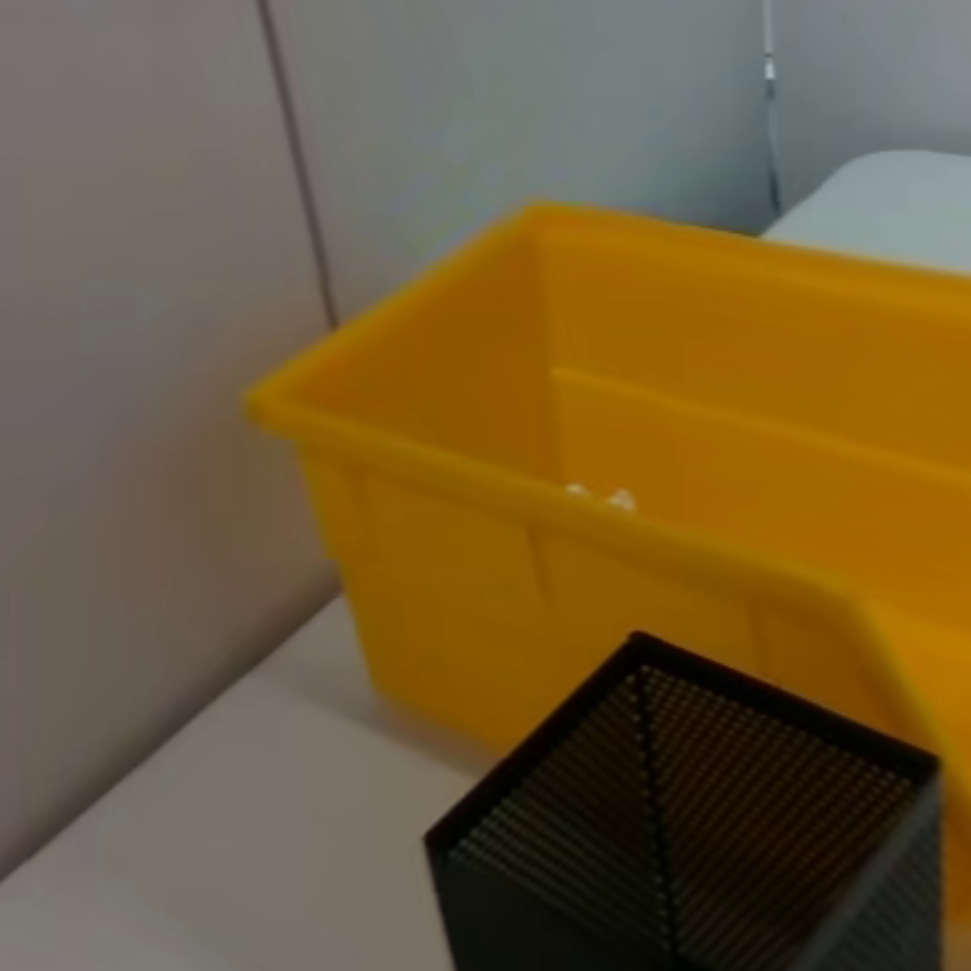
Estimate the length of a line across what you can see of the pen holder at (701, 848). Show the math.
Actual size ≈ 9.2 cm
Edge pixels: (445, 815), (939, 815)
Size in pixels = 939 - 445 = 494 px
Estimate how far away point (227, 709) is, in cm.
49.4
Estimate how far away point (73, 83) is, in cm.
41.2
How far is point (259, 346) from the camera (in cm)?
49.5
